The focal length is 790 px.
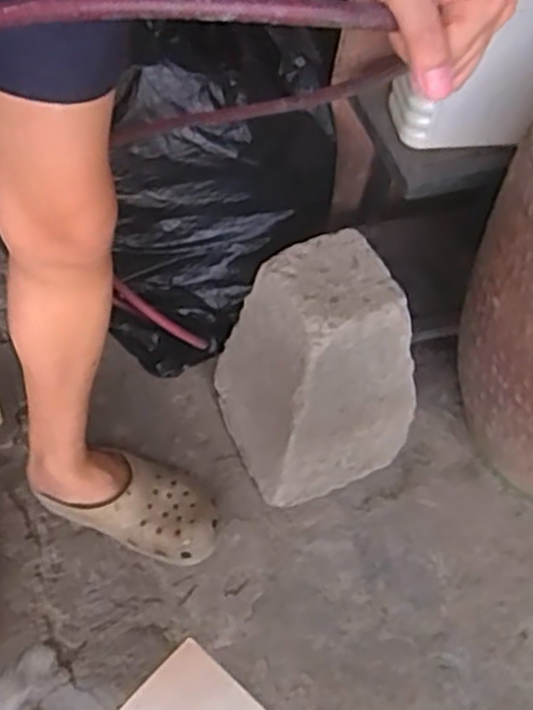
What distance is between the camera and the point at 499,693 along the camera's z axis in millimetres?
929

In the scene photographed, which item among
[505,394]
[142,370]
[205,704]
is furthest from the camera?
[142,370]

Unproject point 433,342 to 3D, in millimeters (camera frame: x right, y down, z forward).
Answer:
(247, -19, 1193)

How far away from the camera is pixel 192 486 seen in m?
0.998

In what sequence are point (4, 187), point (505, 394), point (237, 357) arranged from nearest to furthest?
point (4, 187) → point (505, 394) → point (237, 357)

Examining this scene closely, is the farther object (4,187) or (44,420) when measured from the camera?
(44,420)

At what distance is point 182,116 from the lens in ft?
3.133

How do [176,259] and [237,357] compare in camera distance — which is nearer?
[237,357]

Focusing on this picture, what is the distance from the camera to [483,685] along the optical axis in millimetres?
931

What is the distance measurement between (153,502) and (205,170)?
421mm

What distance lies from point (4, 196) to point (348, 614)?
630mm

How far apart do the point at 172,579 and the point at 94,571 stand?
9.7cm

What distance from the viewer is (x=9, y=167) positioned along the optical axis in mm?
601

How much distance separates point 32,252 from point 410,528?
0.620m

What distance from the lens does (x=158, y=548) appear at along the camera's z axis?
3.131 feet

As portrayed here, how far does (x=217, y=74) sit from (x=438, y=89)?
23.92 inches

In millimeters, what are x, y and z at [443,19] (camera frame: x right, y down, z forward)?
(89, -169, 402)

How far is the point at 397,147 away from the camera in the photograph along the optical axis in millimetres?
928

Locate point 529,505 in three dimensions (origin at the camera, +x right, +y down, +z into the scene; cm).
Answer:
(34.3, 19.7, 105.3)

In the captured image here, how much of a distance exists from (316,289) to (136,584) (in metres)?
0.424

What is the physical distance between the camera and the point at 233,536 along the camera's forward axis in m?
1.002

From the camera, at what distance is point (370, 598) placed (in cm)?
97.3

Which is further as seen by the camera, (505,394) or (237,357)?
(237,357)
